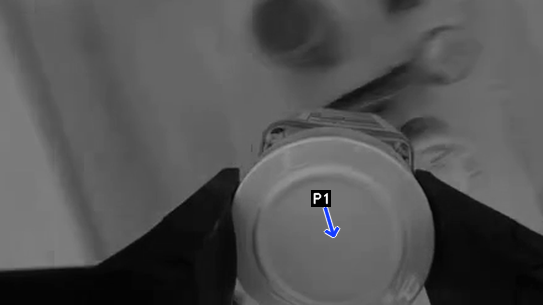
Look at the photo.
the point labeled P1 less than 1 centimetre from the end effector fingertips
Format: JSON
{"value": false}

